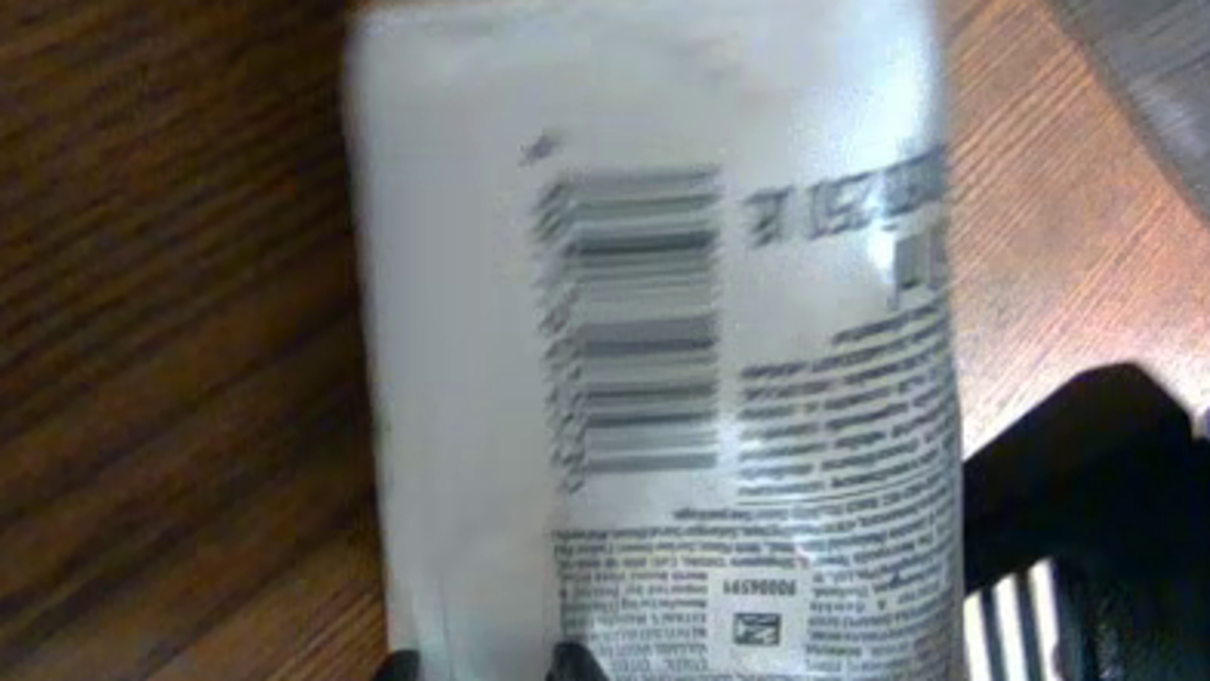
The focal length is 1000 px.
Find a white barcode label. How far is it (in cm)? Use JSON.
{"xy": [626, 226], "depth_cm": 8.3}
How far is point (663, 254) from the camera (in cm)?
8.3
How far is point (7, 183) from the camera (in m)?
0.08
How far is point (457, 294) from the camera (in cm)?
8.5
